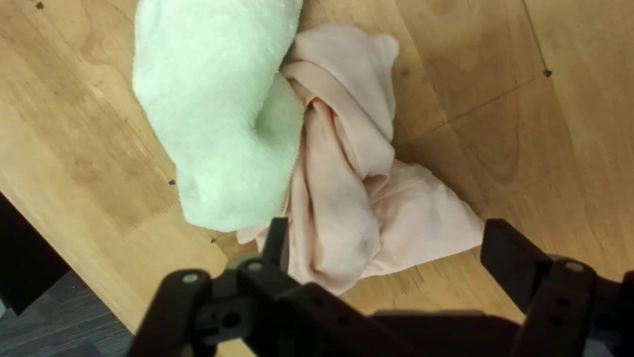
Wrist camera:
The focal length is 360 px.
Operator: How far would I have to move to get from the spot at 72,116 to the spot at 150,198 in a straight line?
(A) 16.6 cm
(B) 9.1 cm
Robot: B
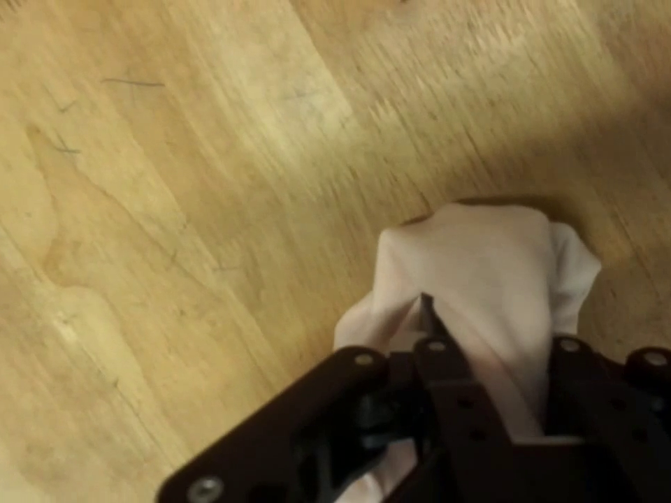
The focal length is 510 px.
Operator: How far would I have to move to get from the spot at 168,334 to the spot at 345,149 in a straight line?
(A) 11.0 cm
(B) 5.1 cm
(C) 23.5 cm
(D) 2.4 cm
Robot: A
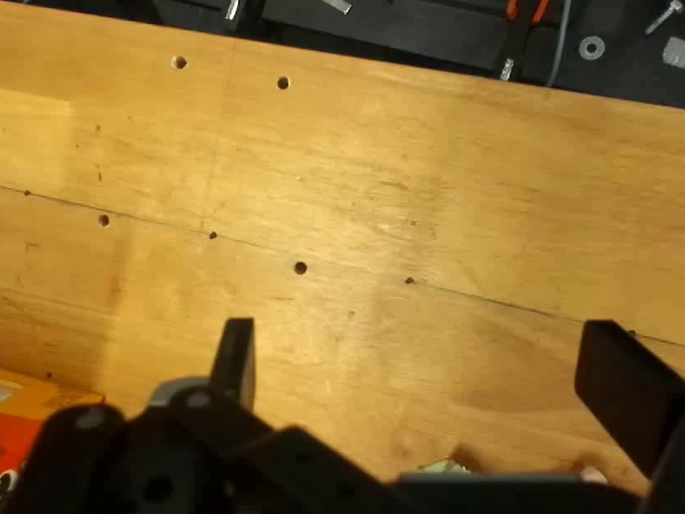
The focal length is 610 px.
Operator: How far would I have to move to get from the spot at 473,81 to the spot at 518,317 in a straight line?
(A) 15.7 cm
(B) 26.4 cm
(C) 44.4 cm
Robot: A
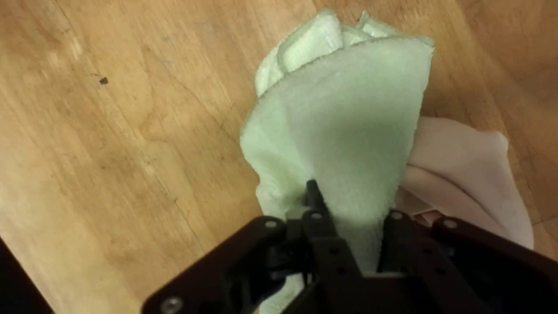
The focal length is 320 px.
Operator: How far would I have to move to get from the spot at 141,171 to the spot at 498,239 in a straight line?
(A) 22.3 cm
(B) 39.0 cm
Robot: A
